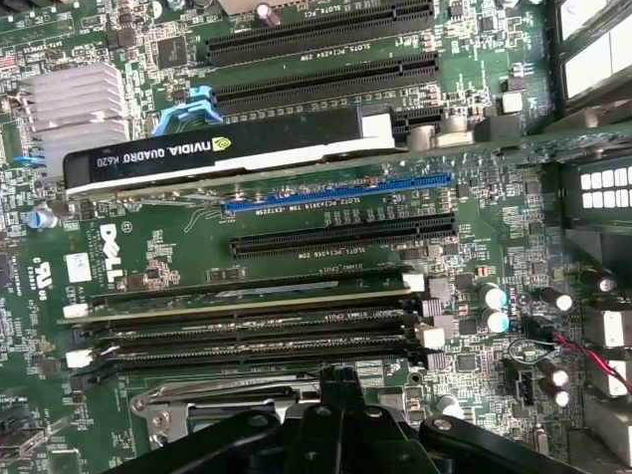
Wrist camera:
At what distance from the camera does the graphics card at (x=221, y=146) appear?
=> It's 99 millimeters away.
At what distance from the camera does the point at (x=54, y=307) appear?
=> It's 189 millimeters away.
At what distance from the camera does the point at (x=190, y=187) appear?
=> It's 99 millimeters away.
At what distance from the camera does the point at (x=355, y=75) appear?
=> It's 155 millimeters away.
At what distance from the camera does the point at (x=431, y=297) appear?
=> It's 155 millimeters away.
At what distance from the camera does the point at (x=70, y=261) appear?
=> It's 186 millimeters away.
